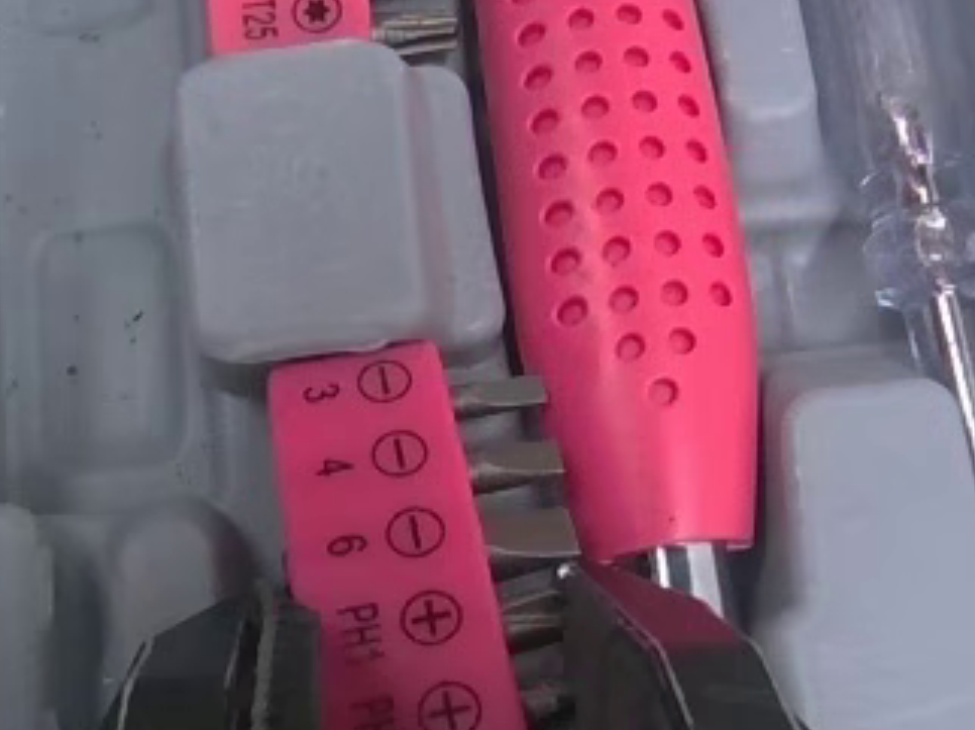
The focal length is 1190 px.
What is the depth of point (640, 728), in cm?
7.7
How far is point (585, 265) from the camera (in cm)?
10.6
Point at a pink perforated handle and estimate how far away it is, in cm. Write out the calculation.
Position in the image: (619, 195)
Edge pixels: (496, 163), (721, 134)
Span in the image = √((721 - 496)² + (163 - 134)²) = 227 px
Actual span ≈ 2.1 cm
Distance = focal length × actual span / span in the image = 1190 × 2.1 / 227 = 11.0 cm
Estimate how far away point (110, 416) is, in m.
0.117
